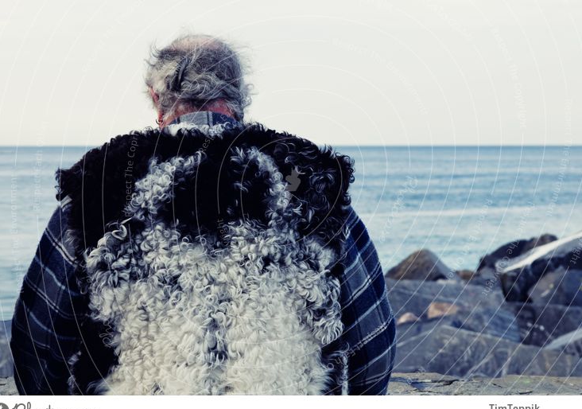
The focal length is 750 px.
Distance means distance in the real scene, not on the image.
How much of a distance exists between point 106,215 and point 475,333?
385cm

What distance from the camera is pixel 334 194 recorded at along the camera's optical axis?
1.93 m

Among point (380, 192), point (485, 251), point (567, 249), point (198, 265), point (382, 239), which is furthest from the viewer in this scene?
point (380, 192)

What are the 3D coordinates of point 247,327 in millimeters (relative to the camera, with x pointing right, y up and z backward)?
(-111, -313, -1912)

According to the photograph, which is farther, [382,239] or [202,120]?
[382,239]

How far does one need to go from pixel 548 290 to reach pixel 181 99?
673 cm

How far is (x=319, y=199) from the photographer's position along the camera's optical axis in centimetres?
192

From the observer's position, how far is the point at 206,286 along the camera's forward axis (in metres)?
1.90

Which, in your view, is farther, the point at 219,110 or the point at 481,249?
the point at 481,249

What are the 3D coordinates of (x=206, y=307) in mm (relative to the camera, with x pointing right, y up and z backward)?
(-215, -262, -1908)

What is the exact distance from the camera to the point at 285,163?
1.91 metres

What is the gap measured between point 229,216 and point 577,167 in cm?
2710

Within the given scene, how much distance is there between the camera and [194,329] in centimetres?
190

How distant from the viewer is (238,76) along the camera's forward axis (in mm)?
2093

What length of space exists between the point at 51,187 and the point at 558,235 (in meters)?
10.7

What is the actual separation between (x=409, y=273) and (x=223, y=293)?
7.91 metres

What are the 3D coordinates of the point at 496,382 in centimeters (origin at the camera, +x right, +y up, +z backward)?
(102, -88, -370)

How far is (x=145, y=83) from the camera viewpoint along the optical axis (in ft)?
7.22

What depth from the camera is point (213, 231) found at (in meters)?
1.89

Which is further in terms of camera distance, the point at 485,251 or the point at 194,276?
the point at 485,251

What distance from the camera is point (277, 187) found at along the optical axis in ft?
6.25

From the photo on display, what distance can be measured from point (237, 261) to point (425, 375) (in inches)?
82.1

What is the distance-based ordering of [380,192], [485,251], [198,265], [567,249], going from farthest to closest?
1. [380,192]
2. [485,251]
3. [567,249]
4. [198,265]
